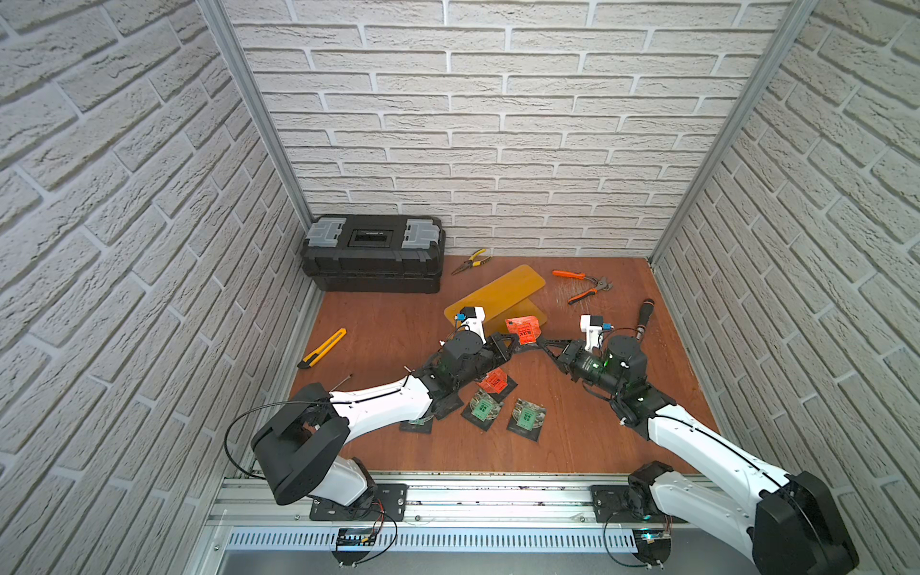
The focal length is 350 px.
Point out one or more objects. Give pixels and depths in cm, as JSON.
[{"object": "yellow black pliers", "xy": [463, 267], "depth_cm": 119.8}, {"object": "orange black pliers", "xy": [602, 284], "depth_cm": 114.5}, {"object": "black plastic toolbox", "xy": [404, 254], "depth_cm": 100.3}, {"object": "yellow utility knife", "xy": [322, 347], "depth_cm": 98.6}, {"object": "black orange screwdriver handle", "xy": [647, 306], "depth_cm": 108.1}]
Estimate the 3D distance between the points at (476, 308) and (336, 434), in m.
0.406
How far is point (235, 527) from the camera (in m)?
0.730
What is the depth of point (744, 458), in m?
0.478
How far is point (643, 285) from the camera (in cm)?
116.6
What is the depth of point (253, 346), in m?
0.872
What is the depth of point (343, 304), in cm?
110.0
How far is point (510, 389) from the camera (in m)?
0.926
